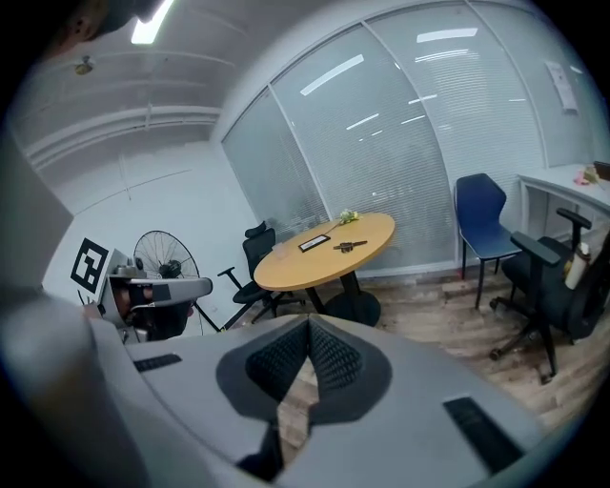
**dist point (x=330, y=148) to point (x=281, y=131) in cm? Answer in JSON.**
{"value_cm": 57}

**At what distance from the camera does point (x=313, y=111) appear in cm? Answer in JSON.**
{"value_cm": 100}

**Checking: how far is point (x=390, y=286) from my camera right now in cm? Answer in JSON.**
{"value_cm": 125}

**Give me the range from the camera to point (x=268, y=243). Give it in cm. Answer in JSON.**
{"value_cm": 175}

